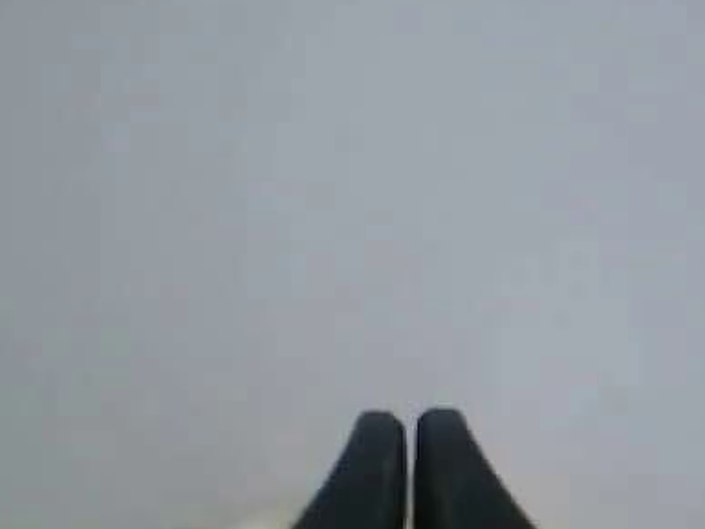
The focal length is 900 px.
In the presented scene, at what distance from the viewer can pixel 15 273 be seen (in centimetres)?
67.3

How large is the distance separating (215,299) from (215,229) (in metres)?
0.05

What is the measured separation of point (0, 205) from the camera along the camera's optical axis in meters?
0.67

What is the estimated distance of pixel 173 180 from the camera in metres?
0.65

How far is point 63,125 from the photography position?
0.66 m

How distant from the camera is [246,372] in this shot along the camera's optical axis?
0.68 m

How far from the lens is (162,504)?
27.34 inches

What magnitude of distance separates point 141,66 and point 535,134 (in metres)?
0.28

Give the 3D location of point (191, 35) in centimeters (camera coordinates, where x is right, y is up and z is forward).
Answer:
(-11.2, 16.0, 63.5)

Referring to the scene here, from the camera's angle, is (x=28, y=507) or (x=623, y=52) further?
(x=28, y=507)

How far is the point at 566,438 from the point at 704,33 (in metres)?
0.31

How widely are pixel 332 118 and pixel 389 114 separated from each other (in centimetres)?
4.0

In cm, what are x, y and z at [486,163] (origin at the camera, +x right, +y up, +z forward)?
(9.5, 7.2, 63.2)

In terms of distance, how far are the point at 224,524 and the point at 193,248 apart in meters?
0.21

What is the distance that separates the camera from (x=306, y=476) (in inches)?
27.05

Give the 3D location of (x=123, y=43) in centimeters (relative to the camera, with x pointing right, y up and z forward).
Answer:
(-15.9, 15.5, 63.9)

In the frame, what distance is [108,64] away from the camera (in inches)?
25.34

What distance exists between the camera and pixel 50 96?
2.139 ft

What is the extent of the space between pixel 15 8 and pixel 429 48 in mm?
283
